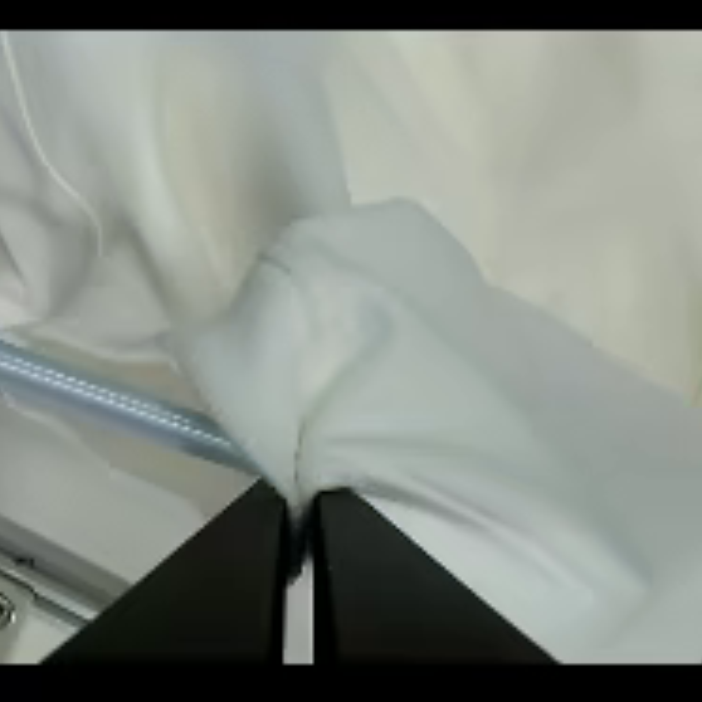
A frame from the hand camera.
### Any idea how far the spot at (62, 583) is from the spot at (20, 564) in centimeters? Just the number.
2.6

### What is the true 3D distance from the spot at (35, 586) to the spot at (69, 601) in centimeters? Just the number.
2.1

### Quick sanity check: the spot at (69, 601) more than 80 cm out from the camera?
No

